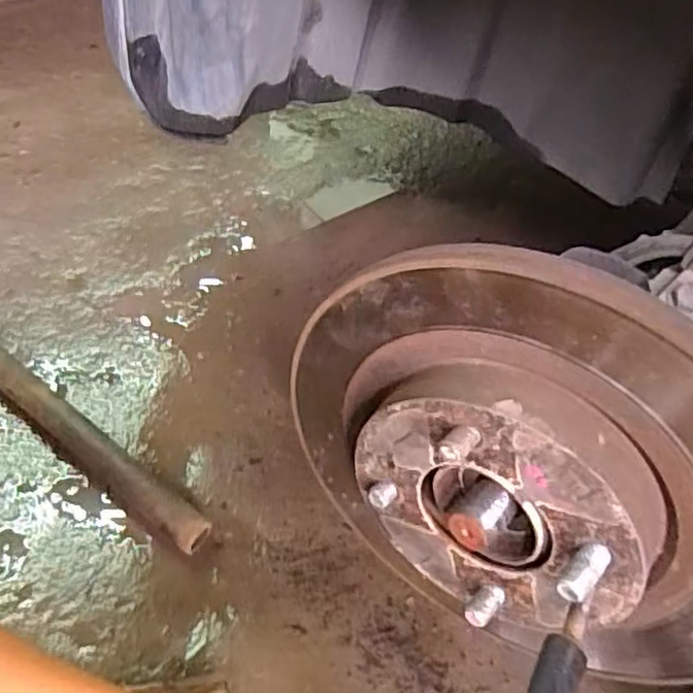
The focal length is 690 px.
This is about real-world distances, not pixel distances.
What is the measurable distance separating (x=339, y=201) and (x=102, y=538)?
56.6 cm

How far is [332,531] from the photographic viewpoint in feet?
2.22

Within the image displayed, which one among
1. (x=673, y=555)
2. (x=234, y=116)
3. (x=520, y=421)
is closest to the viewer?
(x=520, y=421)

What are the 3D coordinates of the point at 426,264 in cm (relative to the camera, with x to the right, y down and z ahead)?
(3.5, -3.8, 31.9)

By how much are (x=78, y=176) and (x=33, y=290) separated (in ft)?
0.77

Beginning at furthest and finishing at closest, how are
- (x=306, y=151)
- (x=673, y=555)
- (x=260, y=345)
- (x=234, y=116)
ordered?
1. (x=306, y=151)
2. (x=260, y=345)
3. (x=234, y=116)
4. (x=673, y=555)

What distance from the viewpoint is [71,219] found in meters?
0.88

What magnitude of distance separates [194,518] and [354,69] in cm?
43.2

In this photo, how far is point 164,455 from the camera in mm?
691

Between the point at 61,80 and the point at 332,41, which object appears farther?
the point at 61,80

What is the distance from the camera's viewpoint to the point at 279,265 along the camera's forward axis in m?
0.89

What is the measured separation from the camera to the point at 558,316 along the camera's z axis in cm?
30.2

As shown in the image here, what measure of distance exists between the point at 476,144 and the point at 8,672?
1.03 m

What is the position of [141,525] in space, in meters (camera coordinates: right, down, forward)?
(-0.185, 0.159, 0.627)

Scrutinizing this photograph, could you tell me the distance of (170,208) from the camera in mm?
931

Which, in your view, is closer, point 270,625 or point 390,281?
point 390,281

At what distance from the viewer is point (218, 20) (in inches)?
19.67

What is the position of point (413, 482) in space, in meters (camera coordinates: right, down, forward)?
(0.031, 0.066, 0.367)

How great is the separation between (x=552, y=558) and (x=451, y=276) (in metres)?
0.14

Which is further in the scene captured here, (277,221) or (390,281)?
(277,221)

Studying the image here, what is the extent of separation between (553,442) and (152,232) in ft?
2.32

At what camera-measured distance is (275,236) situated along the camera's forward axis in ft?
3.03

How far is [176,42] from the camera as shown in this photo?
1.573 ft
